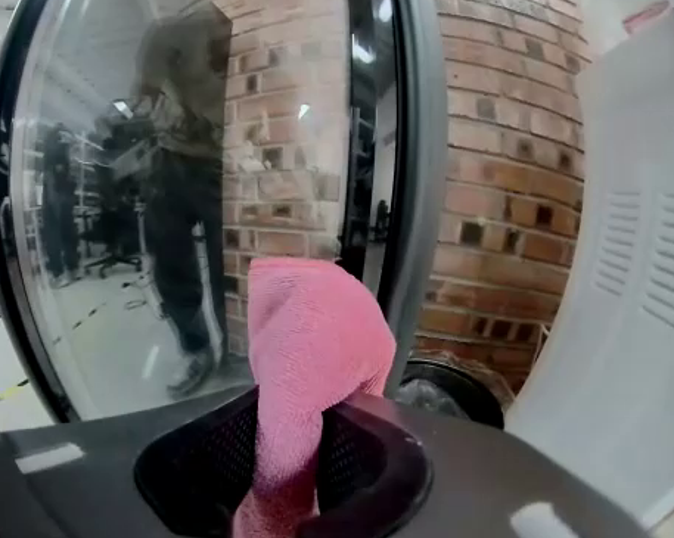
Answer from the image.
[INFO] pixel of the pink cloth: (310, 347)
